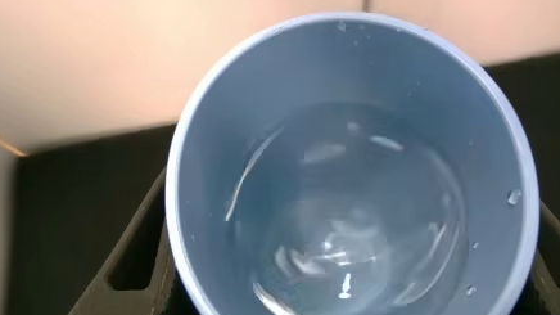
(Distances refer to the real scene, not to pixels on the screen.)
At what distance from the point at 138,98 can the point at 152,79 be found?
1.33 inches

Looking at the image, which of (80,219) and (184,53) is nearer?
(184,53)

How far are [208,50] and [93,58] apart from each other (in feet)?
0.330

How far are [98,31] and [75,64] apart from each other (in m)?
0.048

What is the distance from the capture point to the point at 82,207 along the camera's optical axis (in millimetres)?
437

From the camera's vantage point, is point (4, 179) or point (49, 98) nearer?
point (49, 98)

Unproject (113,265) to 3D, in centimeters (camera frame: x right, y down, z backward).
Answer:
(-3.3, 2.2, -8.2)

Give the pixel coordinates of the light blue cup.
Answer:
[350,198]

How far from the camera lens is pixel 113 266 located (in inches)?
3.24

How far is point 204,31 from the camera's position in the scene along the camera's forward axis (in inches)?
14.42

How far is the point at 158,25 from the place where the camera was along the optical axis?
0.354 meters

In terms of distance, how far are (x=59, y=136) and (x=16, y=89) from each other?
0.082 meters

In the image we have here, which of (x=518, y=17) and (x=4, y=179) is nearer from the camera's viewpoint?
(x=518, y=17)

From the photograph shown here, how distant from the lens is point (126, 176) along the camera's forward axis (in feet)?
1.466

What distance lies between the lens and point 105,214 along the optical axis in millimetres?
430

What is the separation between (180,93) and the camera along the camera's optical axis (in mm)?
434

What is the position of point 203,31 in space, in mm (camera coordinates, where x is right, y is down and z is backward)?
(-65, -108, -366)

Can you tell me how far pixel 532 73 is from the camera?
1.435 ft
